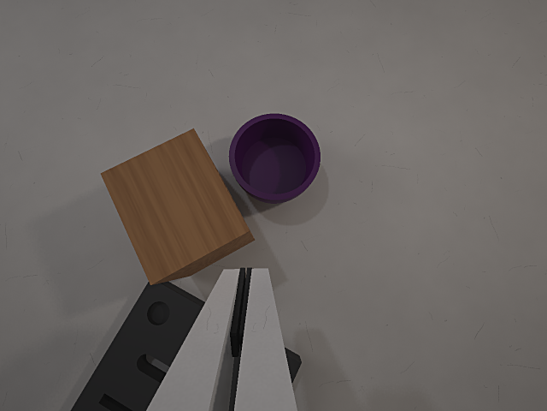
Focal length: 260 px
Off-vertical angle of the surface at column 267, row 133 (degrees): 9
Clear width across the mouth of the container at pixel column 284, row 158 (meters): 0.061
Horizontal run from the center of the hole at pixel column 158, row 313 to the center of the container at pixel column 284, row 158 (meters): 0.144
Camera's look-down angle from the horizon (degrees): 78
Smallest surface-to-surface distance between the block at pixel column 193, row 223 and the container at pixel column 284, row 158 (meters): 0.009
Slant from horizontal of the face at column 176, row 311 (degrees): 0
